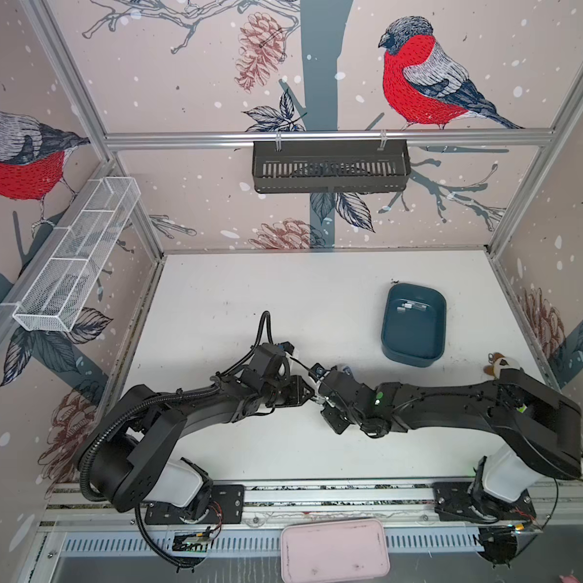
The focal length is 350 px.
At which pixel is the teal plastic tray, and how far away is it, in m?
(414, 317), 1.060 m
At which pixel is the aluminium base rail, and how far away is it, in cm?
(425, 517), 73.0 cm
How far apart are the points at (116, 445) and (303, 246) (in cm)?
91.9
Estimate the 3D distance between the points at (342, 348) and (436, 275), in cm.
42.2
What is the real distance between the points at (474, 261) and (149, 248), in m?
1.122
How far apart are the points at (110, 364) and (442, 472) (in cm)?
91.3
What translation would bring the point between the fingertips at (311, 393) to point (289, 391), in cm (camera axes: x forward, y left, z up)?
-9.1, 4.9, 3.2
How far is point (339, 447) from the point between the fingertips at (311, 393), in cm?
14.0
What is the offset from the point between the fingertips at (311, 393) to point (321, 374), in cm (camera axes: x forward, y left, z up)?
-11.7, -2.1, 7.8
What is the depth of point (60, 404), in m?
0.806
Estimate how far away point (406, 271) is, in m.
1.170
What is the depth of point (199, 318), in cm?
106.8
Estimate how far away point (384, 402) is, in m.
0.631
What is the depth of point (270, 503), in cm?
76.3
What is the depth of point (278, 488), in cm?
77.9
